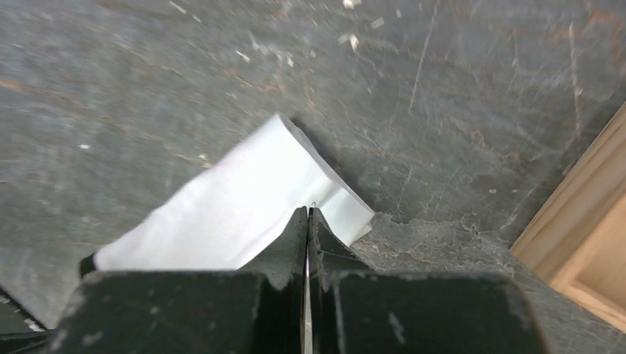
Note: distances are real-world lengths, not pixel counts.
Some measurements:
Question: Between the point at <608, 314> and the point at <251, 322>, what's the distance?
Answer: 6.8 inches

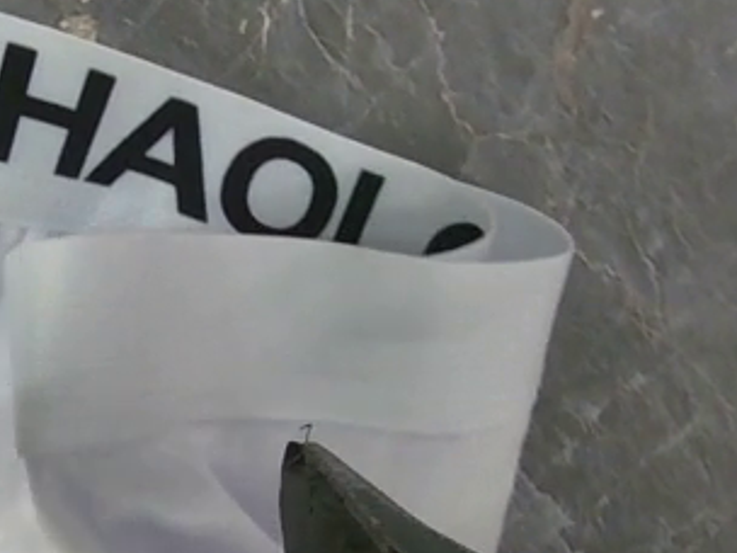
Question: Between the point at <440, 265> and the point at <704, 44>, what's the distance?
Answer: 2.9 inches

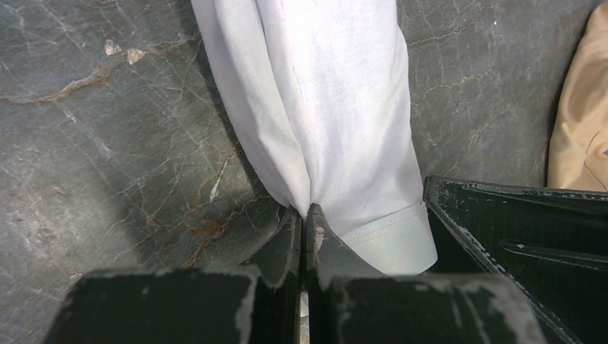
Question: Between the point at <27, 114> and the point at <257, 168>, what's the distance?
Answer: 3.1 inches

